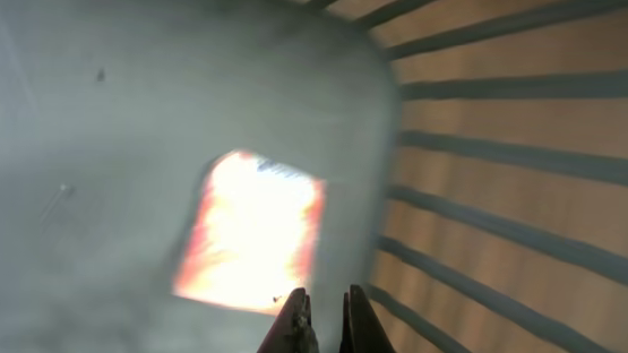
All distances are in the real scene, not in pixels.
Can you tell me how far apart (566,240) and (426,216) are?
0.08 metres

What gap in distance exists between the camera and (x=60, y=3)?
17.0cm

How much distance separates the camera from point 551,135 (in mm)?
152

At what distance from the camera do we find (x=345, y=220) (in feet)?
0.83

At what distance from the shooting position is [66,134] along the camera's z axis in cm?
18.0

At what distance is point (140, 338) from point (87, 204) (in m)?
0.08

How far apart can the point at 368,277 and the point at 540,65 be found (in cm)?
16.6

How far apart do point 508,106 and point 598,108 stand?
0.04 metres

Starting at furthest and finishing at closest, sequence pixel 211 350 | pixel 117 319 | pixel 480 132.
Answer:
1. pixel 211 350
2. pixel 117 319
3. pixel 480 132

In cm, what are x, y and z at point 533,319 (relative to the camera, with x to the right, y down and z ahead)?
(9.5, 6.2, 15.4)

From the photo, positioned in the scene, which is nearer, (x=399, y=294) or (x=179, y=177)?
(x=179, y=177)

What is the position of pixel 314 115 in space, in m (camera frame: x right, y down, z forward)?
(0.000, -0.038, 0.229)

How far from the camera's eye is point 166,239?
20.8 centimetres

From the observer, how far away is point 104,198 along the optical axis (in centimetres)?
19.2

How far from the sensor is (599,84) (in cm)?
13.5

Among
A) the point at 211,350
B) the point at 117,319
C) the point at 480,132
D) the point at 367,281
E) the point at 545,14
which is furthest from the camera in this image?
the point at 367,281

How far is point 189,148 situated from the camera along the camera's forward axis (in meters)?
0.20

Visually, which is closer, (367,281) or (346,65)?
(346,65)

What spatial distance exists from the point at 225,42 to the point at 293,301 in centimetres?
16.0

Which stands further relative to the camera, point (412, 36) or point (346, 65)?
point (346, 65)

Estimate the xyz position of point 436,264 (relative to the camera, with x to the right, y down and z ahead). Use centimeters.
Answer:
(6.9, 4.9, 20.3)

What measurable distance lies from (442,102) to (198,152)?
13.9cm

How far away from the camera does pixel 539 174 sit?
0.16 m
